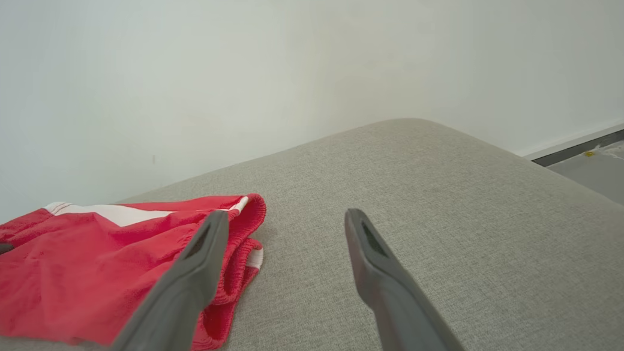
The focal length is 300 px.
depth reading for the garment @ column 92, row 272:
239 mm.
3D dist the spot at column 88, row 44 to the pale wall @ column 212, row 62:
205 mm.
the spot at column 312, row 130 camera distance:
644 mm.
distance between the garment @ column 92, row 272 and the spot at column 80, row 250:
44 mm.
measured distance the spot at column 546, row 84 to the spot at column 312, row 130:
578 mm.
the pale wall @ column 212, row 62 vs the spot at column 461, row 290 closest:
The spot at column 461, row 290.
